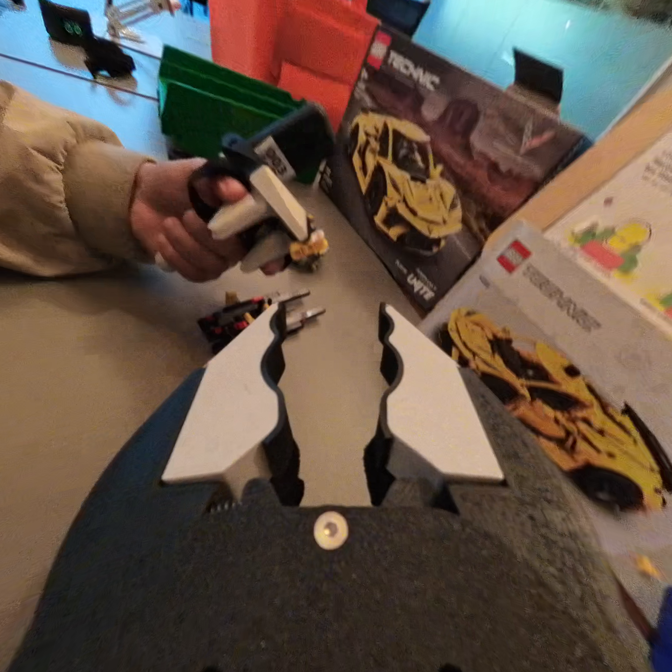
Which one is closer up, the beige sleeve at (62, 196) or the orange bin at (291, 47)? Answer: beige sleeve
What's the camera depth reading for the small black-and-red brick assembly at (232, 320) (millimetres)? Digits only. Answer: 282
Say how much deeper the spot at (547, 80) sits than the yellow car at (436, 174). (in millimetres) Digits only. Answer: 939
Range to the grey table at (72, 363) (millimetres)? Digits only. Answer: 225
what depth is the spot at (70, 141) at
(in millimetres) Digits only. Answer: 236
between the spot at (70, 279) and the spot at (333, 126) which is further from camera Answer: spot at (333, 126)
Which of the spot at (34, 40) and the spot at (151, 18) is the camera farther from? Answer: spot at (151, 18)
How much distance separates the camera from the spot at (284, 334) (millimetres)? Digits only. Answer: 134
